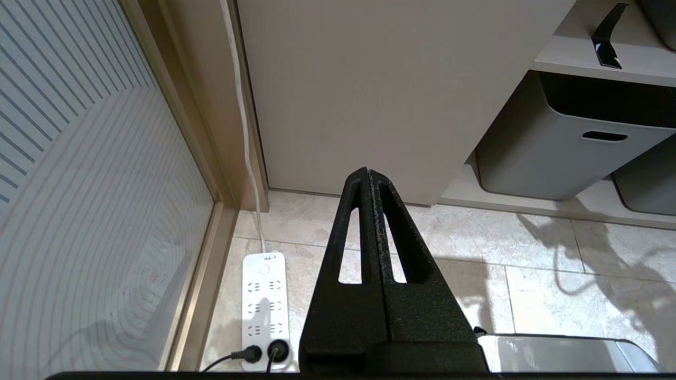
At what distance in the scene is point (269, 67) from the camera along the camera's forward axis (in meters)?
0.507

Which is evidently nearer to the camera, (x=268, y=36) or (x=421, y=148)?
(x=268, y=36)

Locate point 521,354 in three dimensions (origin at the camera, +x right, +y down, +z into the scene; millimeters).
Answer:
(254, 223, 470)

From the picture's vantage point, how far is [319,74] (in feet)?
1.677

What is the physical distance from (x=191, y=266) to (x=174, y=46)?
376 mm

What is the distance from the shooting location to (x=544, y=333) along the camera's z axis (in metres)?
0.736

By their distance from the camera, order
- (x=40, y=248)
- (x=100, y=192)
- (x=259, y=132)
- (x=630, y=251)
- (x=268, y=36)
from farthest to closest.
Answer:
(x=630, y=251)
(x=259, y=132)
(x=268, y=36)
(x=100, y=192)
(x=40, y=248)

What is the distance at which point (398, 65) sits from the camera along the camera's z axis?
1.599 ft

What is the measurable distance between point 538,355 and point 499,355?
5.6cm

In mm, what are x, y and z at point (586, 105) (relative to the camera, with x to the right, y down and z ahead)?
(599, -210, 818)

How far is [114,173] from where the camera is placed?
14.00 inches

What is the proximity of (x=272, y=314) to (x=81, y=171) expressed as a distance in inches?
18.43

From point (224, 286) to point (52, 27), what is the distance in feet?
1.918

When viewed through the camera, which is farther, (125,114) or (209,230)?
(209,230)

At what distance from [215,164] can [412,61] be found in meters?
0.380

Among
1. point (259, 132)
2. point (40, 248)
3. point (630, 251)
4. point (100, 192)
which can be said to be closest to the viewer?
point (40, 248)

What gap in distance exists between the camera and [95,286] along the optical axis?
1.139 ft

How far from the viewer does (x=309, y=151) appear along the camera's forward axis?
68.6 cm

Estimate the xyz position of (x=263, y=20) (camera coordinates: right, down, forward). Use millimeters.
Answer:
(-95, -221, 439)

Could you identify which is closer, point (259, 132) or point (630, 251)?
point (259, 132)

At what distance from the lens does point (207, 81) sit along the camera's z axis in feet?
1.565

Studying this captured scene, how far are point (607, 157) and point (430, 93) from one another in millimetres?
423

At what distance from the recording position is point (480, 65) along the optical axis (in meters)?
0.480
